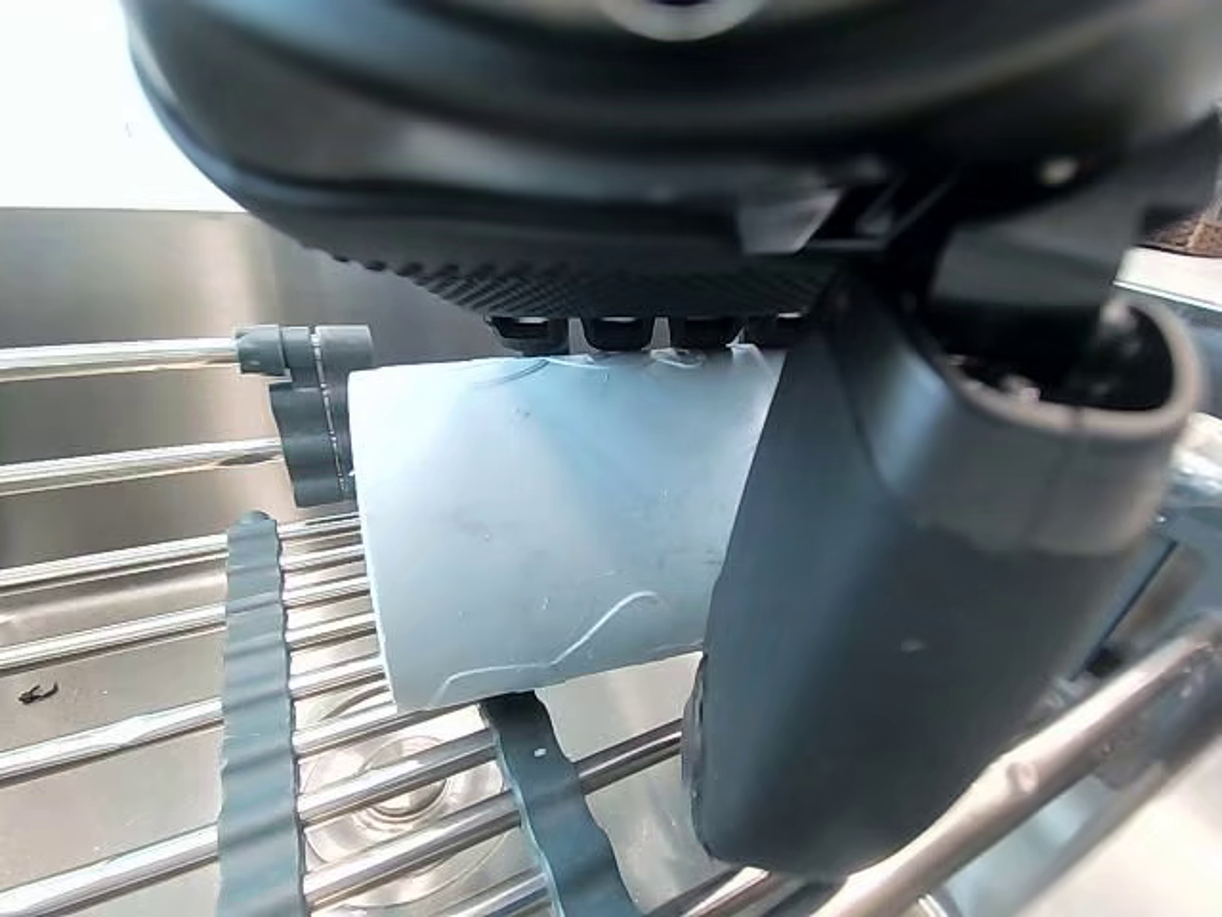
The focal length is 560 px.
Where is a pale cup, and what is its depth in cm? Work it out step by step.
Location: (533, 516)
Endpoints: (563, 357), (593, 673)
Apparent size = √((593 - 563)² + (673 - 357)²) = 317 px
Real size ≈ 5.2 cm
Depth = focal length × real size / apparent size = 560 × 5.2 / 317 = 9.2 cm
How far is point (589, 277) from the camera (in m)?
0.063
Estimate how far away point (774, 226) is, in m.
0.050
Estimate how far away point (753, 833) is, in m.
0.071
